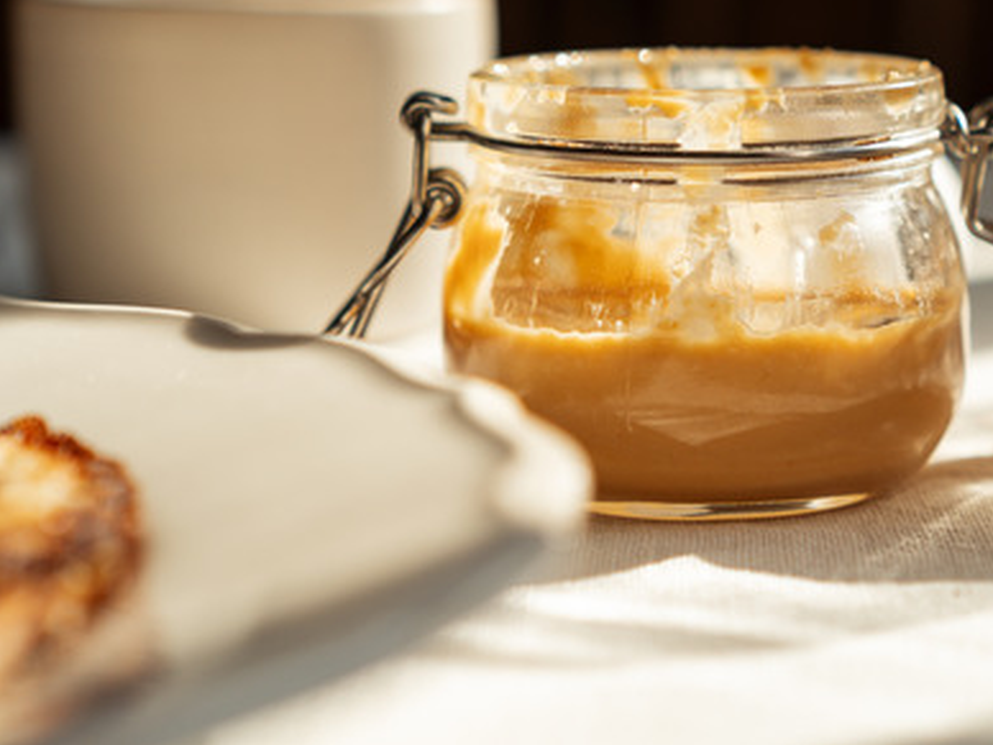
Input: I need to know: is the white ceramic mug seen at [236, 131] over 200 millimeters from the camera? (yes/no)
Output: yes
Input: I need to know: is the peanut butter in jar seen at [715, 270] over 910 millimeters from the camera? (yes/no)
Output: no
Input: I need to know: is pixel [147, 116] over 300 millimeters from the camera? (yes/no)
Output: yes
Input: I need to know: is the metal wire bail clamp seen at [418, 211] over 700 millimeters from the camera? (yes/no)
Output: no
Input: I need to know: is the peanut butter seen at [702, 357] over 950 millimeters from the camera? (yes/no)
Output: no
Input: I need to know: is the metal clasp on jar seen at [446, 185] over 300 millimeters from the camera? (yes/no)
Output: yes
